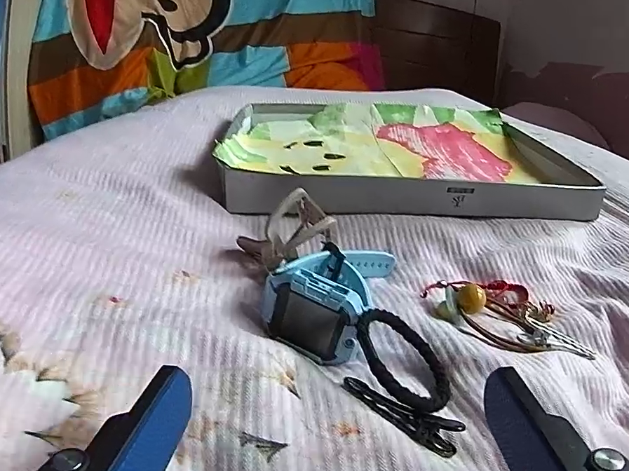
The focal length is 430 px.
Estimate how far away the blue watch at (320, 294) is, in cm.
20.2
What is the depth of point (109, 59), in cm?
115.3
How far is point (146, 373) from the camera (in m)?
0.151
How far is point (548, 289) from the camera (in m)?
0.280
